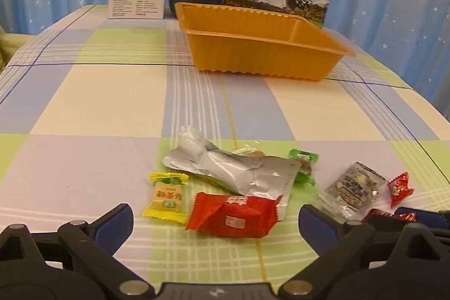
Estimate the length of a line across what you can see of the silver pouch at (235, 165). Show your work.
Physical span ≈ 10.6 cm
Endpoints: (178, 140), (290, 190)
Span in the image = sqrt((290 - 178)^2 + (190 - 140)^2) = 123 px
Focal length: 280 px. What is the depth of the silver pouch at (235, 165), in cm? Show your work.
Distance from the camera = focal length * physical span / span in the image = 280 * 10.6 / 123 = 24.1 cm
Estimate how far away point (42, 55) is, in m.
0.395
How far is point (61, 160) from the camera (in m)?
0.232
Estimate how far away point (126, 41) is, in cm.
46.8
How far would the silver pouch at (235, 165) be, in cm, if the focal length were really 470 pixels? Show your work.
Distance from the camera = focal length * physical span / span in the image = 470 * 10.6 / 123 = 40.5 cm
